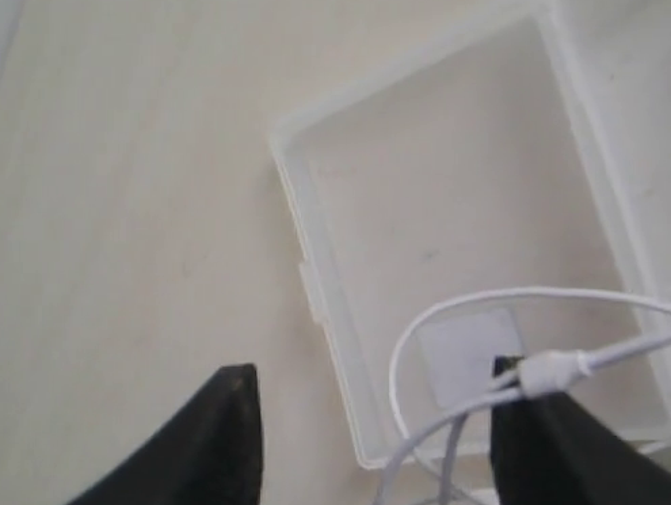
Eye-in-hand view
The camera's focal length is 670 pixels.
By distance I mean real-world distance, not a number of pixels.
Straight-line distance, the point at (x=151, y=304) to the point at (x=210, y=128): 8 centimetres.
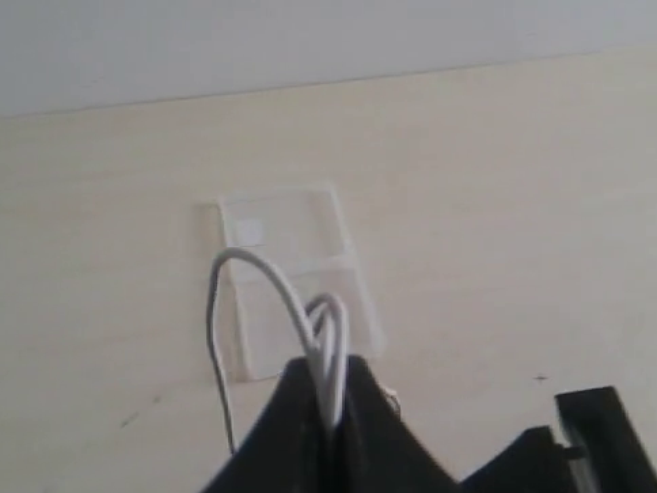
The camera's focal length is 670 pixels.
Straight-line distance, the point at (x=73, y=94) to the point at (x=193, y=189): 17 centimetres.
